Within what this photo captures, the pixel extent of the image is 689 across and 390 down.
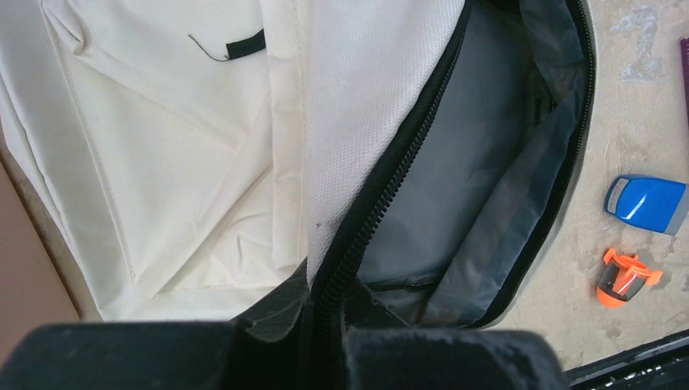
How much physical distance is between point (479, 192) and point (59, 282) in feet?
1.352

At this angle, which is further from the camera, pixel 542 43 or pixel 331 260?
pixel 542 43

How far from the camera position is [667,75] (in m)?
0.276

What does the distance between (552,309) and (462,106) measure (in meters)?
0.213

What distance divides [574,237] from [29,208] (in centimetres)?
51.4

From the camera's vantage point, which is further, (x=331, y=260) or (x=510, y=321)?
(x=510, y=321)

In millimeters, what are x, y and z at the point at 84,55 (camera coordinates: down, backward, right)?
(-105, -258, -197)

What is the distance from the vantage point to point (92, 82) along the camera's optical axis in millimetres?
262

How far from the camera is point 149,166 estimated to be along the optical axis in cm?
27.8

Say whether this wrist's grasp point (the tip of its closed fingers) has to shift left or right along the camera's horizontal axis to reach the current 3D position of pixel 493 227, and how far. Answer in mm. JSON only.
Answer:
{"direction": "right", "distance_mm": 123}

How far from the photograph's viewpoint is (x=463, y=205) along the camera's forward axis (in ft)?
1.008

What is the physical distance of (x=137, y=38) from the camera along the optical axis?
0.855 feet

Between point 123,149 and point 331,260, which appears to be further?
point 123,149

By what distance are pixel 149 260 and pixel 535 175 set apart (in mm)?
320

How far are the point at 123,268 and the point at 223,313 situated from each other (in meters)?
0.097

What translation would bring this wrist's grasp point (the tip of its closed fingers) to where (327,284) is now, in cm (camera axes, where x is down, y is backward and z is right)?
(0.0, 5.0, 0.1)

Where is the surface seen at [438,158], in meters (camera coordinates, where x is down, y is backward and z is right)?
(-0.033, -0.301, 0.077)

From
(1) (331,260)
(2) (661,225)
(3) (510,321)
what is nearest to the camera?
(1) (331,260)

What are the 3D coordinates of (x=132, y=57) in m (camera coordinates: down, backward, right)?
(-0.105, -0.262, -0.164)

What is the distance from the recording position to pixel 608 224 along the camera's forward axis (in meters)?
0.308

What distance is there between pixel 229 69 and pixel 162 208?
126mm

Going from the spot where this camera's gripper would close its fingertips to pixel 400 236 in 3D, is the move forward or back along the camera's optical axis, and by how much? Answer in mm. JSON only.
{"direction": "forward", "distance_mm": 165}

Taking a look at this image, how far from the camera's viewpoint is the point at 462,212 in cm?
30.8

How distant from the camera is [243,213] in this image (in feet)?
0.977

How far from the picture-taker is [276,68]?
0.261 metres

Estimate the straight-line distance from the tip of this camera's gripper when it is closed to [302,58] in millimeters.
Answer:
169

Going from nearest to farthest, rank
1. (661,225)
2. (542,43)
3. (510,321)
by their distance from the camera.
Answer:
(542,43) < (661,225) < (510,321)
